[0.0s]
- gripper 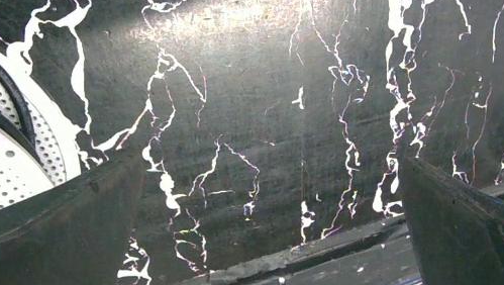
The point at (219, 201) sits 30.7 cm from the camera.
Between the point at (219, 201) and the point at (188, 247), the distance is 4.2 cm.
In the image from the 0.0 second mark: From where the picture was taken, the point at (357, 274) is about 40.3 cm away.
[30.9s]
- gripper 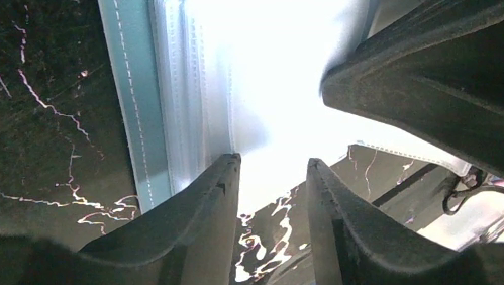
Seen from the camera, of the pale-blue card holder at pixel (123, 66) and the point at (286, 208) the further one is the point at (286, 208).
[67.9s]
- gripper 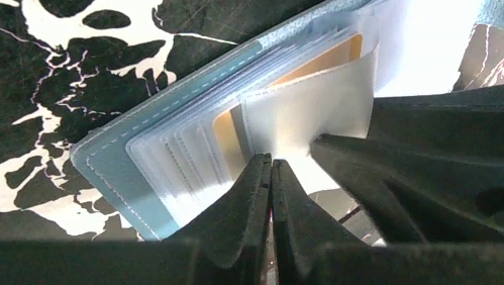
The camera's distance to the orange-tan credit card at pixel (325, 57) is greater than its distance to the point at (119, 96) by 2.4 cm.
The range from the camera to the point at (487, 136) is 12.3 cm.
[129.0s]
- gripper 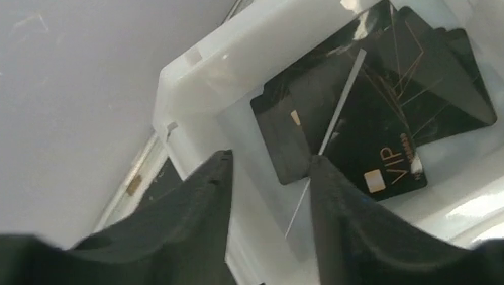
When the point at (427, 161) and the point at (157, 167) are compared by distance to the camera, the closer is the point at (427, 161).
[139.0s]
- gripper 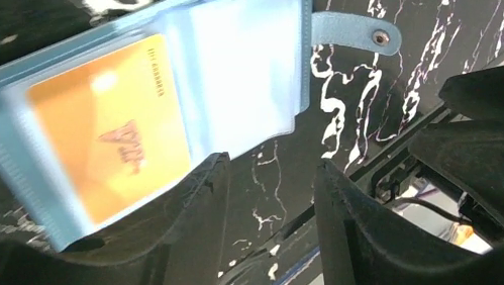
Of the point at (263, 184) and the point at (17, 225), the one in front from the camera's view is the point at (17, 225).
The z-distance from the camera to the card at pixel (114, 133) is 18.9 cm.
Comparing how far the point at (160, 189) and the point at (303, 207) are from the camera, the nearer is the point at (160, 189).
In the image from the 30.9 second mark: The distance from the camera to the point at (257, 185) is 17.2 cm.
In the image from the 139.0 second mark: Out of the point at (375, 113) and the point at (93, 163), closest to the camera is the point at (93, 163).
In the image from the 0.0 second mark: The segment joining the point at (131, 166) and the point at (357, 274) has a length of 31.3 cm.
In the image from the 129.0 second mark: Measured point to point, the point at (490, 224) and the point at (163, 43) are 19.1 cm apart.
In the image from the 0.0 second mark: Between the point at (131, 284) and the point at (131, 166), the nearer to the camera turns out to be the point at (131, 166).
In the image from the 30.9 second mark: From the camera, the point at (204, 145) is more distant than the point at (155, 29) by 3.2 cm.
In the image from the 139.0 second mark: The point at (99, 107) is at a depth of 17.7 cm.
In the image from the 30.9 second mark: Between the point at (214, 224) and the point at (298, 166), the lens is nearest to the point at (214, 224).
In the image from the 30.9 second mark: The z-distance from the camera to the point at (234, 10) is 11.1 cm.
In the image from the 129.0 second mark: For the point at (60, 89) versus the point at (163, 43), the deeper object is the point at (163, 43).
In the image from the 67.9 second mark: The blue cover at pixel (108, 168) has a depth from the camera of 12.2 cm.
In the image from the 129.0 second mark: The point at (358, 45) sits 23.8 cm from the camera.
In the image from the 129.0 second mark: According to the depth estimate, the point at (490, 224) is 15.1 cm from the camera.
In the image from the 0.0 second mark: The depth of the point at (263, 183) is 31.1 cm.
